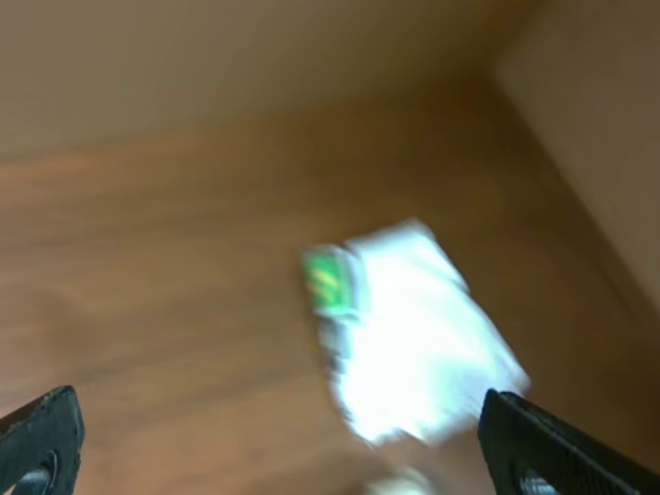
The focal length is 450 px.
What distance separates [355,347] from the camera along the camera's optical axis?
1.326 feet

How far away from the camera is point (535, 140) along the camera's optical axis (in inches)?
24.76

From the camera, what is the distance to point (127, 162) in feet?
1.466

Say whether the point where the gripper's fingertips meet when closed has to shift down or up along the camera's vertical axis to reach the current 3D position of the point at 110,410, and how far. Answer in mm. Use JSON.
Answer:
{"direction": "down", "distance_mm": 98}

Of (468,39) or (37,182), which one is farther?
(468,39)

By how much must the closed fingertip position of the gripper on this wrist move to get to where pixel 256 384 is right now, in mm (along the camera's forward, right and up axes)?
(294, -57, -86)

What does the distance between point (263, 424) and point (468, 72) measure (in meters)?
0.499

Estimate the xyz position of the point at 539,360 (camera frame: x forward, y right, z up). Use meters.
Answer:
(0.478, 0.215, -0.117)

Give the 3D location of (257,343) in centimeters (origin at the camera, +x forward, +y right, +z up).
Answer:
(40.5, -6.7, -8.7)

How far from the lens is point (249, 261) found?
17.19 inches

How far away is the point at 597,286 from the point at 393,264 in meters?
0.266

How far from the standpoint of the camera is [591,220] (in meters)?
0.588

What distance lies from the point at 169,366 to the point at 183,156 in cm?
22.3

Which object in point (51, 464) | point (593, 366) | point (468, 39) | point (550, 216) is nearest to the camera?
point (51, 464)

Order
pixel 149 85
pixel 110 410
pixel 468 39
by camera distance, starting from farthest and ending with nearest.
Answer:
1. pixel 468 39
2. pixel 149 85
3. pixel 110 410

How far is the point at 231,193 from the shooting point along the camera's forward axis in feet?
1.524

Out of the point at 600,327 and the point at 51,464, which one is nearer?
the point at 51,464

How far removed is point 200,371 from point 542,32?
0.549 m

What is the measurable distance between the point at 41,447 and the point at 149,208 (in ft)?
1.272

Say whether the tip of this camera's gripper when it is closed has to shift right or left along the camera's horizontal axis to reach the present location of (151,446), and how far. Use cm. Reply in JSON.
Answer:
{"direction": "left", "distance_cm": 13.4}

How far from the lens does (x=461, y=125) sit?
1.981ft

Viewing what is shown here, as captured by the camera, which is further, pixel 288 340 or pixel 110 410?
pixel 288 340

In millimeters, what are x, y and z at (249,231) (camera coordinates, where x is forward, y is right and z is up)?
(451, -83, 16)

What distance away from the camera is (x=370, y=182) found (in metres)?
0.521

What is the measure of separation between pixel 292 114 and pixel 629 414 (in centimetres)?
48.2

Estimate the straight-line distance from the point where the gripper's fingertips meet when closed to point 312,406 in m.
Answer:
0.318

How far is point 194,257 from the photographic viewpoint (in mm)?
423
